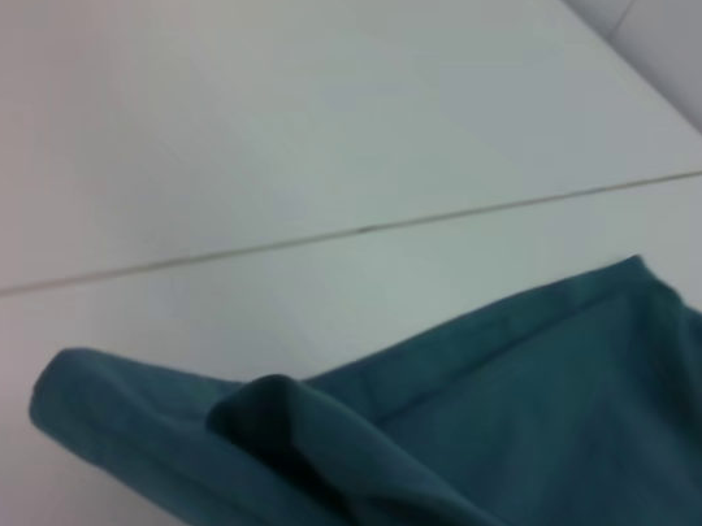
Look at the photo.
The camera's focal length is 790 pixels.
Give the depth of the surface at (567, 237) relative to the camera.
about 0.591m
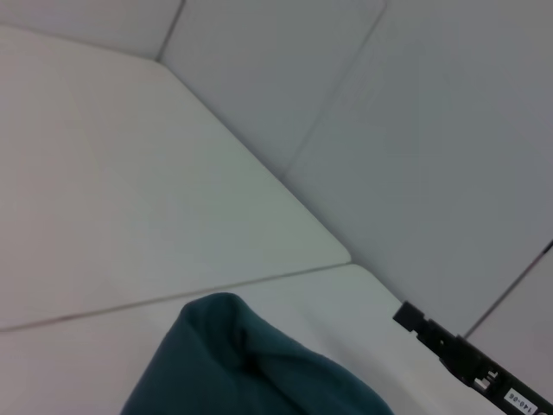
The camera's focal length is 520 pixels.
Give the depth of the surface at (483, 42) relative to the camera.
about 0.700m
